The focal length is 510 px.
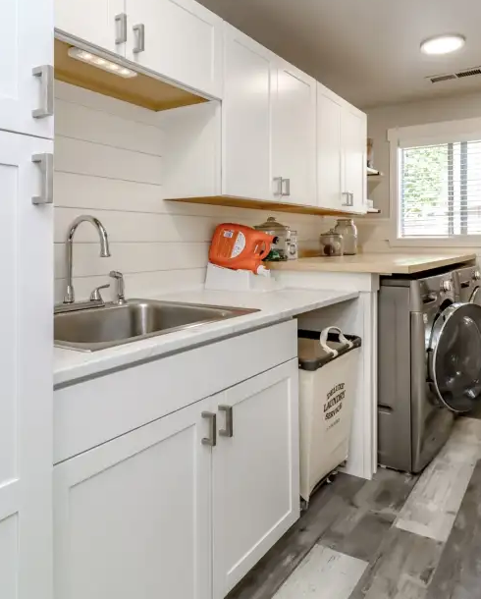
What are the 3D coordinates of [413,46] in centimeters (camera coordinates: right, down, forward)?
(99, -145, 282)

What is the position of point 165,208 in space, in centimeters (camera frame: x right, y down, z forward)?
(-33, -41, 226)

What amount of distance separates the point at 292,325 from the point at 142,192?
869 mm

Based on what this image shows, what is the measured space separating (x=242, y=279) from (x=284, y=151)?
0.64m

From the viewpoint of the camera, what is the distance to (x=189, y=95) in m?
1.92

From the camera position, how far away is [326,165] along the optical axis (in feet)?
9.23

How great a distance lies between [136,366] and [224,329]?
331 mm

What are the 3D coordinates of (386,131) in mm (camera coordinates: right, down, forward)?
(1195, -1381, 4053)

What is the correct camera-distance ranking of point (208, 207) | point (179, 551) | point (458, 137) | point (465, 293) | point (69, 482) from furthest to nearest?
1. point (458, 137)
2. point (465, 293)
3. point (208, 207)
4. point (179, 551)
5. point (69, 482)

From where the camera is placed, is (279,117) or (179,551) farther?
(279,117)

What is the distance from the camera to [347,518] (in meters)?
2.02

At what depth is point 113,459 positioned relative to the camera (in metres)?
1.11

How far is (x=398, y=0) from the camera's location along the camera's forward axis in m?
2.29

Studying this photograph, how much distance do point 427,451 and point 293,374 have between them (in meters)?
1.06

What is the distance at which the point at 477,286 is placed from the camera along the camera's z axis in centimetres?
345

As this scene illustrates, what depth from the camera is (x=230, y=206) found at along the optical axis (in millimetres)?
2671

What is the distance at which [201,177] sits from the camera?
2.07 m

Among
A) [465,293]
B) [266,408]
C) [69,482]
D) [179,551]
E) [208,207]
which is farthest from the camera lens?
[465,293]

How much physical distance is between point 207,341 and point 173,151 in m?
1.09

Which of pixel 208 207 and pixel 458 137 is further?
pixel 458 137

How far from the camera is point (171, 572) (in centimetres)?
128

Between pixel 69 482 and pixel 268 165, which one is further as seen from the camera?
pixel 268 165

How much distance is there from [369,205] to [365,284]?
1342 millimetres
